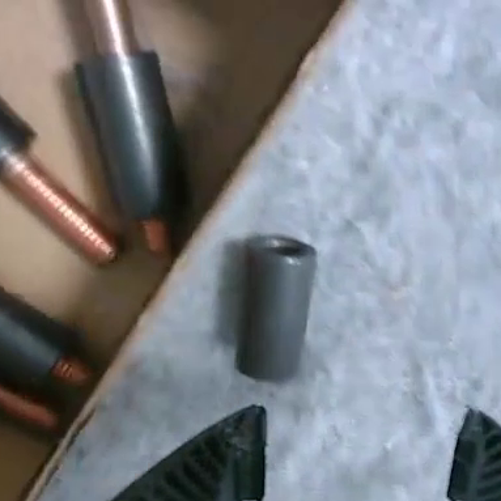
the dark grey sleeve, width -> 0.7 in
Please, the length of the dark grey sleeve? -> 1.5 in
